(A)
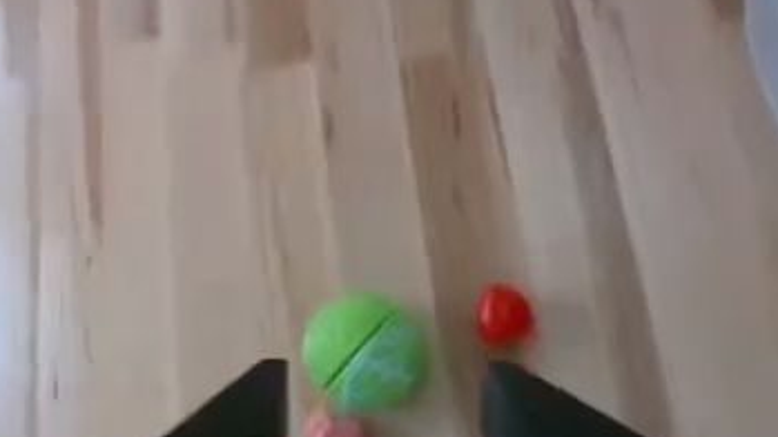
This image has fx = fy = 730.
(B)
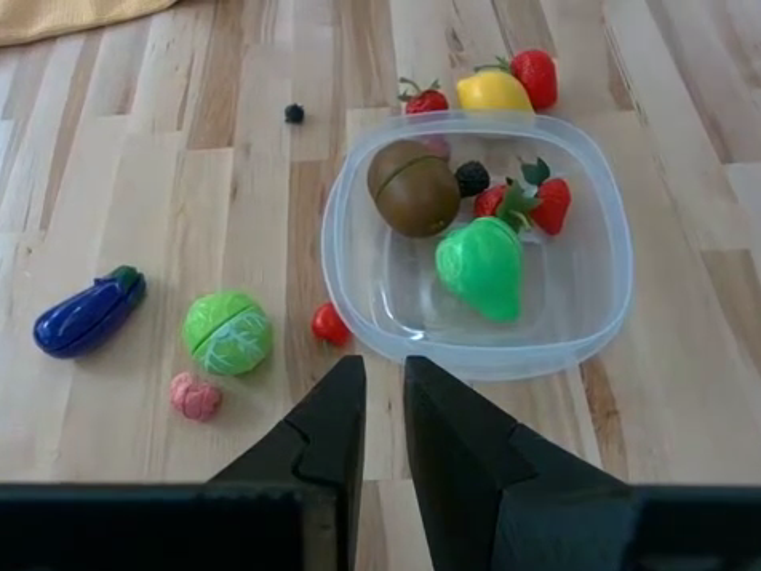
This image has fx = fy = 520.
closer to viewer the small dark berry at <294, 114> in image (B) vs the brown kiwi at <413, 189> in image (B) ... The brown kiwi.
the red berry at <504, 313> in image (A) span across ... 0.9 in.
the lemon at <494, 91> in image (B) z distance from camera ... 14.4 in.
